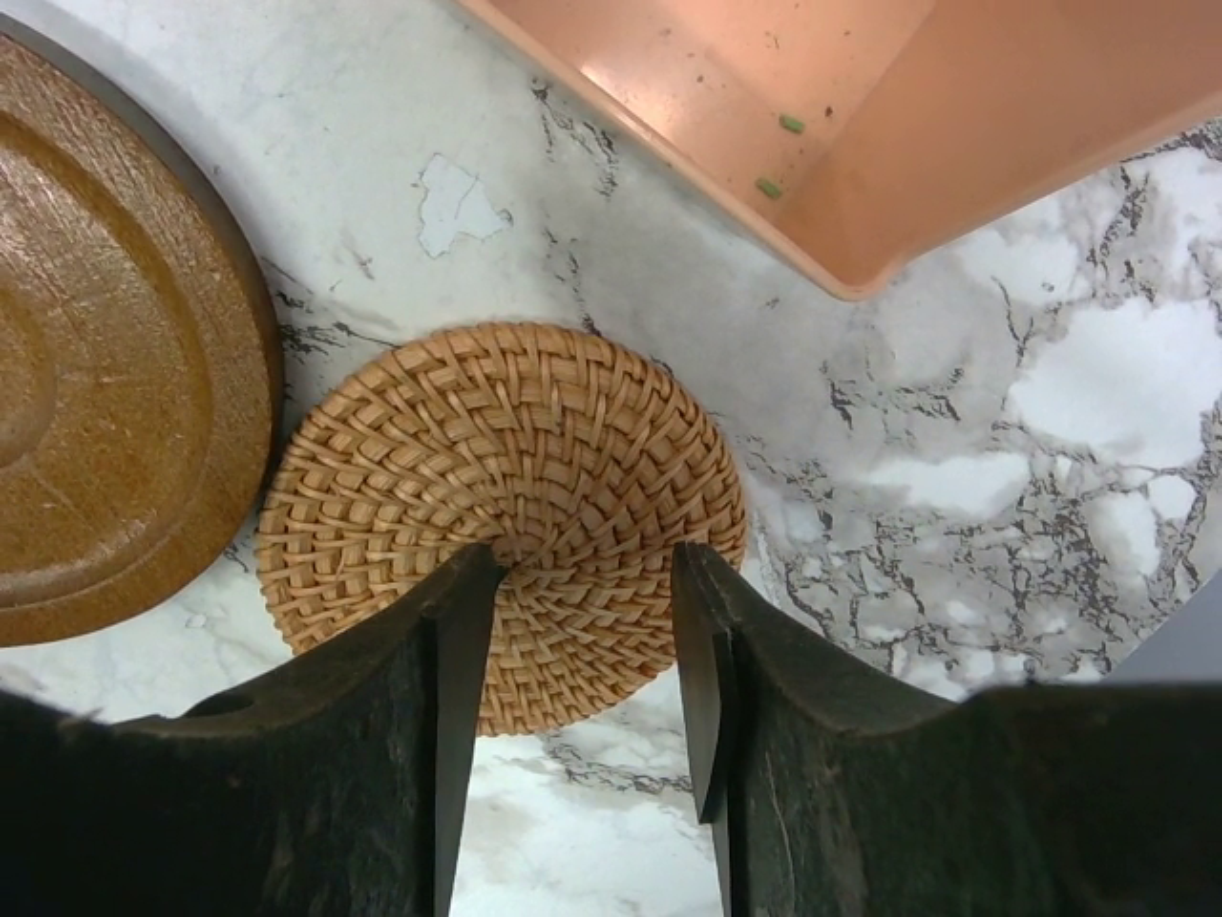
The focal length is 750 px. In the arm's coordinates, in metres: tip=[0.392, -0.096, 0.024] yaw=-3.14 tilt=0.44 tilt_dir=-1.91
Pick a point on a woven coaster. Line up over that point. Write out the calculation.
Woven coaster: at (537, 440)
Where the gripper would land: (577, 541)
Error right in the picture ≈ -0.007 m
Error up in the picture ≈ 0.023 m
Picture right, in the arm's axes = (cos(yaw), sin(yaw)) = (cos(-3.14), sin(-3.14)) = (-1.000, -0.002)
Picture up, in the arm's axes = (-sin(yaw), cos(yaw)) = (0.002, -1.000)
Move = error right × picture right + error up × picture up = -0.007 × (-1.000, -0.002) + 0.023 × (0.002, -1.000) = (0.007, -0.023) m
Goal = tip + move = (0.392, -0.096) + (0.007, -0.023) = (0.399, -0.119) m
Distance to move = √(0.007² + (-0.023)²) = 0.024 m
Lined up before the move (within 0.02 m)? 0.024 ≥ 0.02, so no
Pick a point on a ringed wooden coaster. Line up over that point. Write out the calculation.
Ringed wooden coaster: at (138, 319)
Where the gripper would land: (577, 541)
Error right in the picture ≈ -0.070 m
Error up in the picture ≈ 0.050 m
Picture right, in the arm's axes = (cos(yaw), sin(yaw)) = (cos(-3.14), sin(-3.14)) = (-1.000, -0.002)
Picture up, in the arm's axes = (-sin(yaw), cos(yaw)) = (0.002, -1.000)
Move = error right × picture right + error up × picture up = -0.070 × (-1.000, -0.002) + 0.050 × (0.002, -1.000) = (0.070, -0.050) m
Goal = tip + move = (0.392, -0.096) + (0.070, -0.050) = (0.462, -0.146) m
Distance to move = √(0.070² + (-0.050)²) = 0.086 m
Lined up before the move (within 0.02 m)? 0.086 ≥ 0.02, so no
